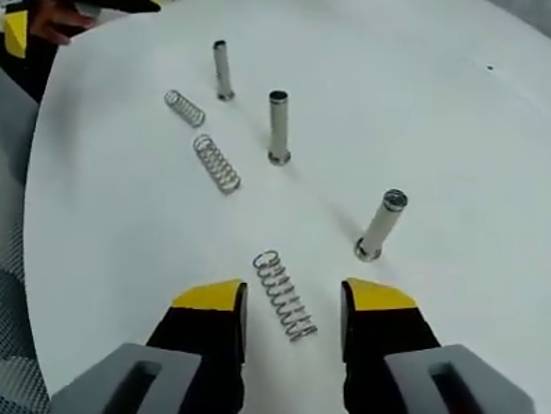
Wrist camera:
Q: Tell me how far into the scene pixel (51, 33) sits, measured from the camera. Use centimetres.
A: Depth: 20.6 centimetres.
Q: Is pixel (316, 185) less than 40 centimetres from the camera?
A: yes
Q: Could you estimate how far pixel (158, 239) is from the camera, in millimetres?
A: Somewhere near 179 millimetres.
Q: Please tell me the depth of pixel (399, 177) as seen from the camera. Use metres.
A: Its depth is about 0.204 metres.
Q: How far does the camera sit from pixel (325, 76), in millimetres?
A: About 282 millimetres.
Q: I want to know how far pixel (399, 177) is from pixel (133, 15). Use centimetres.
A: About 57.0 centimetres apart.
